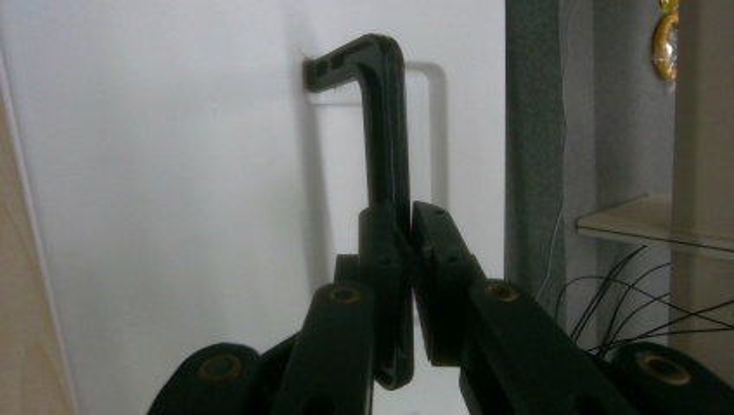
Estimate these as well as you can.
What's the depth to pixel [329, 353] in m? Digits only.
0.059
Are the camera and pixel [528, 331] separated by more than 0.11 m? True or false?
false
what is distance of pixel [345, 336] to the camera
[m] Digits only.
0.063
